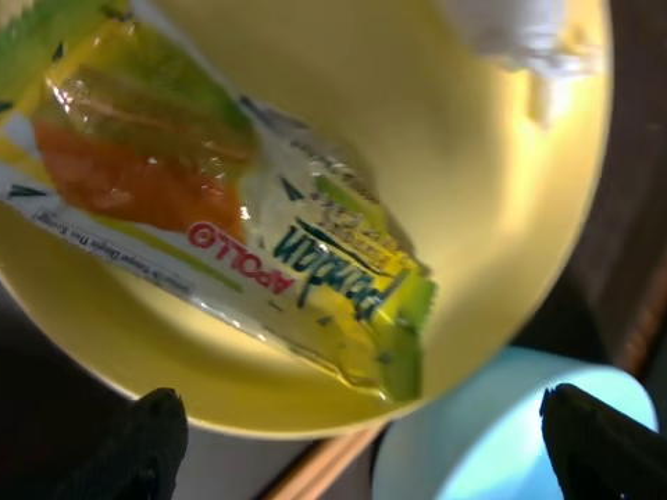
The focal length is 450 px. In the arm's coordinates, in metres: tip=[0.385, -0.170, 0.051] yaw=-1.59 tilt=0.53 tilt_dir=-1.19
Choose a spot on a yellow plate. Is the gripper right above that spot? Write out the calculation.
Yellow plate: at (496, 236)
Spot straight below the gripper: (294, 341)
Gap right in the picture ≈ 0.083 m
Gap up in the picture ≈ 0.020 m
Picture right, in the arm's axes = (cos(yaw), sin(yaw)) = (cos(-1.59), sin(-1.59)) = (-0.019, -1.000)
Picture up, in the arm's axes = (-sin(yaw), cos(yaw)) = (1.000, -0.019)
Move = gap right · picture right + gap up · picture up = 0.083 · (-0.019, -1.000) + 0.020 · (1.000, -0.019) = (0.018, -0.083) m
New position = tip + move = (0.385, -0.170) + (0.018, -0.083) = (0.403, -0.253) m
Distance to move = √(0.018² + (-0.083)²) = 0.085 m
Lined up (within 0.02 m)? 0.085 ≥ 0.02, so no
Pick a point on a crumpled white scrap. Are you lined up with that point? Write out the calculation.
Crumpled white scrap: at (510, 35)
Spot straight below the gripper: (294, 341)
Gap right in the picture ≈ 0.074 m
Gap up in the picture ≈ 0.086 m
Picture right, in the arm's axes = (cos(yaw), sin(yaw)) = (cos(-1.59), sin(-1.59)) = (-0.019, -1.000)
Picture up, in the arm's axes = (-sin(yaw), cos(yaw)) = (1.000, -0.019)
Move = gap right · picture right + gap up · picture up = 0.074 · (-0.019, -1.000) + 0.086 · (1.000, -0.019) = (0.085, -0.076) m
New position = tip + move = (0.385, -0.170) + (0.085, -0.076) = (0.470, -0.246) m
Distance to move = √(0.085² + (-0.076)²) = 0.114 m
Lined up (within 0.02 m)? 0.114 ≥ 0.02, so no
